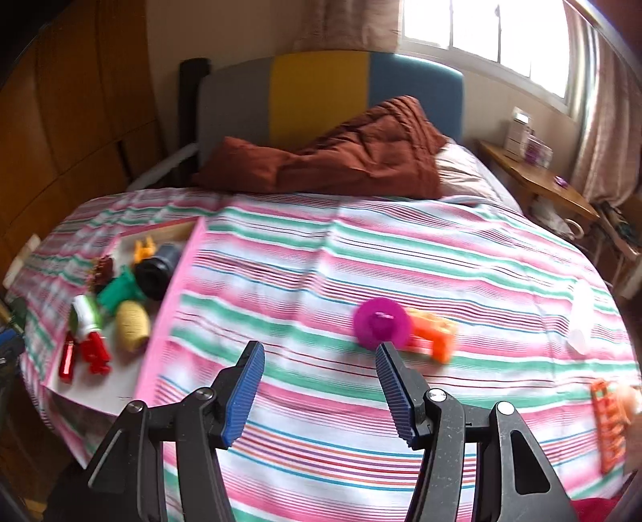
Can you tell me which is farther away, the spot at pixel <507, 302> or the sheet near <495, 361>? spot at pixel <507, 302>
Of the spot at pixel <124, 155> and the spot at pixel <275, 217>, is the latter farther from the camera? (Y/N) N
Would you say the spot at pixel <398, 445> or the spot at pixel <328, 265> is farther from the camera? spot at pixel <328, 265>
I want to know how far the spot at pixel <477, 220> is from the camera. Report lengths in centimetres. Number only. 37.7
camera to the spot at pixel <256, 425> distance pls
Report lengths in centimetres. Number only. 17.3
